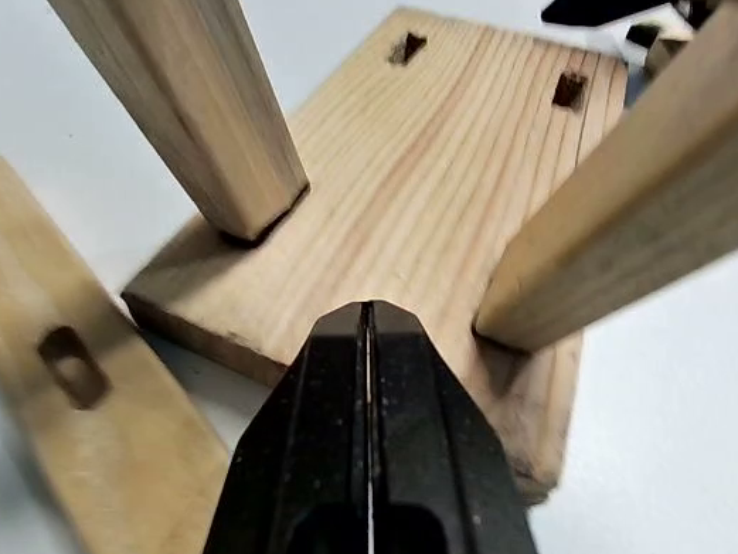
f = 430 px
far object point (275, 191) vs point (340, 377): Point (275, 191)
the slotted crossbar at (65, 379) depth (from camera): 12.0 centimetres
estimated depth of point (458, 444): 5.9 centimetres
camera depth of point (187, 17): 8.8 centimetres
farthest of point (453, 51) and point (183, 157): Point (453, 51)
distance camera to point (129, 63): 8.8 centimetres
